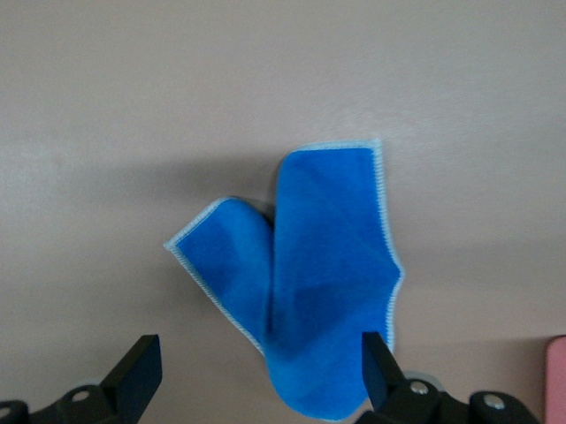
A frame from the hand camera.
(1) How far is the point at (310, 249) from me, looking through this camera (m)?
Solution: 0.242 m
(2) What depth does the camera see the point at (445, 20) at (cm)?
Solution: 22.3 cm
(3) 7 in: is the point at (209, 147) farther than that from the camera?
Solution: Yep
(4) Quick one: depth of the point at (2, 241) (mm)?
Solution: 272 mm
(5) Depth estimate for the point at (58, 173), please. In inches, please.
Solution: 10.2 in
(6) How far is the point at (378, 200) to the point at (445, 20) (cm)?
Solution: 12.6 cm
